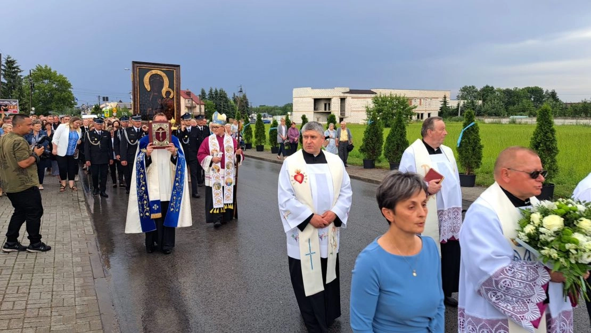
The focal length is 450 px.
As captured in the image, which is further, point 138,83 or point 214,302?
point 138,83

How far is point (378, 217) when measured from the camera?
933 cm

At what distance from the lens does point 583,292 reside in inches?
100

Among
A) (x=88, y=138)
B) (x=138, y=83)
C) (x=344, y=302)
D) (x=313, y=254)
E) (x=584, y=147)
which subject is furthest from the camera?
(x=584, y=147)

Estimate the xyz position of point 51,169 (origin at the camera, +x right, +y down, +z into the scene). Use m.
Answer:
(-8.56, 0.11, 15.73)

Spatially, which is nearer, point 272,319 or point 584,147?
point 272,319

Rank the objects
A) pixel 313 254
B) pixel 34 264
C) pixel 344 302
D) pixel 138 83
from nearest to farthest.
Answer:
pixel 313 254 → pixel 344 302 → pixel 34 264 → pixel 138 83

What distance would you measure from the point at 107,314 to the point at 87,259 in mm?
2157

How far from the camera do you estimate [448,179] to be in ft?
16.1

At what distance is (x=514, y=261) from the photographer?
2.59 metres

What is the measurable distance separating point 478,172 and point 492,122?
50.0 m

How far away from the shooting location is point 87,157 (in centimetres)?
1250

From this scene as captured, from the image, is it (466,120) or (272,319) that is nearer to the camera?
(272,319)

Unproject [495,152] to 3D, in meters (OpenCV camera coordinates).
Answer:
(9.47, -0.68, 21.14)

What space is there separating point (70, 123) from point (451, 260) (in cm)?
1120

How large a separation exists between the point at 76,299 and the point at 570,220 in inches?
193

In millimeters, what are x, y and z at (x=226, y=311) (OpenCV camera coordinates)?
(-756, 1587, 4906)

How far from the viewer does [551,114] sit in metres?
10.9

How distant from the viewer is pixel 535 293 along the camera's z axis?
2561mm

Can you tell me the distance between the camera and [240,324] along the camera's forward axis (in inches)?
180

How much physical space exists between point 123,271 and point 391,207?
497 centimetres

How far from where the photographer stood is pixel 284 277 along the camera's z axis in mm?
5918

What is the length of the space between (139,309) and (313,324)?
204cm
